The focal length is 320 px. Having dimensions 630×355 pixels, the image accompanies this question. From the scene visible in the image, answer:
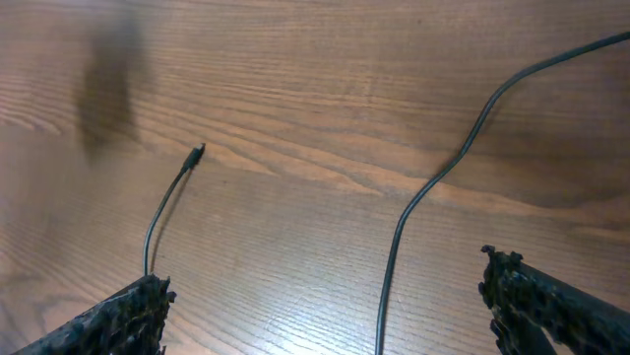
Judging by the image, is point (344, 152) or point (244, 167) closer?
point (344, 152)

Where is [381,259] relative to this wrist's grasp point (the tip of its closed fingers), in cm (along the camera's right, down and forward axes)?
(5.7, 3.4, 16.9)

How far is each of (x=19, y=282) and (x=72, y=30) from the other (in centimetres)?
36.4

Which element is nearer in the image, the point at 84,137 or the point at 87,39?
the point at 84,137

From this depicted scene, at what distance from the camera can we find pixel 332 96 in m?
0.310

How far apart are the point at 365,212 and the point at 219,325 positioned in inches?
6.85

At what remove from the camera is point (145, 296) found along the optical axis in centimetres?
8.7

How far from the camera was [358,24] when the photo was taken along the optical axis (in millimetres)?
318

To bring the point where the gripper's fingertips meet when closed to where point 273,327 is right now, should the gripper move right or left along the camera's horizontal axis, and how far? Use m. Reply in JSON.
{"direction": "left", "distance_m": 0.034}

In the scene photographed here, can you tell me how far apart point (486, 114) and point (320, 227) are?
0.168 meters

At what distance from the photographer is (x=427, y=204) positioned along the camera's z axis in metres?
0.261

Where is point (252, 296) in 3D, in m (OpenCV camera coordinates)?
(-0.055, 0.111, 0.294)

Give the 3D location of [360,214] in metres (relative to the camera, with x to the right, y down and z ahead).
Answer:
(0.042, 0.033, 0.277)

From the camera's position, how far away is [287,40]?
1.122ft

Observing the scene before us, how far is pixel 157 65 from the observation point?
40.0 centimetres

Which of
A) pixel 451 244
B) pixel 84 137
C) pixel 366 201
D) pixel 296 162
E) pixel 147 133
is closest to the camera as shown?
pixel 451 244

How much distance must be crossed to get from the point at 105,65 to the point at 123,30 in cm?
5.5

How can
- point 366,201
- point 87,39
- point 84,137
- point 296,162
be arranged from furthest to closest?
point 87,39 → point 84,137 → point 296,162 → point 366,201

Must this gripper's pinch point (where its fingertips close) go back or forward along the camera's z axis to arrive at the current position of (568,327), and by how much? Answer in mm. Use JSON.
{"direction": "back", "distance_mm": 27}

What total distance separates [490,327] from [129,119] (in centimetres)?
43.3

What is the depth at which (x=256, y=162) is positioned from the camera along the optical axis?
0.323m

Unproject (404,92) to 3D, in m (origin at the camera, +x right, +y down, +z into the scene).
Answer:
(0.083, -0.075, 0.288)

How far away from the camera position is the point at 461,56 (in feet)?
0.911

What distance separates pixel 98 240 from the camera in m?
0.373

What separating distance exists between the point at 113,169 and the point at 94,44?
201mm

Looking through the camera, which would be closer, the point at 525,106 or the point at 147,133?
the point at 525,106

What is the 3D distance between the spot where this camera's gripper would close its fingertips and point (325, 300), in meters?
0.191
